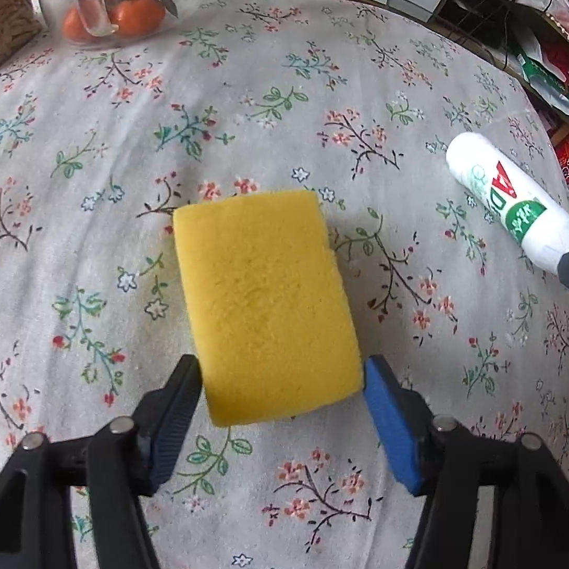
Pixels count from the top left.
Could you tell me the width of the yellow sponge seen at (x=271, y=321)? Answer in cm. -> Close to 5.7 cm.
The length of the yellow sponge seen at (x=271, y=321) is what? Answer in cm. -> 8.3 cm.
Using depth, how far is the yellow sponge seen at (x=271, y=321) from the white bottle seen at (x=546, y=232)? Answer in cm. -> roughly 16.5 cm
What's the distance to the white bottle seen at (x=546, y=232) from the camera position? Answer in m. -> 0.137 m.
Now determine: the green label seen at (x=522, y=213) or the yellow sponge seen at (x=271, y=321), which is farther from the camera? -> The green label is further.
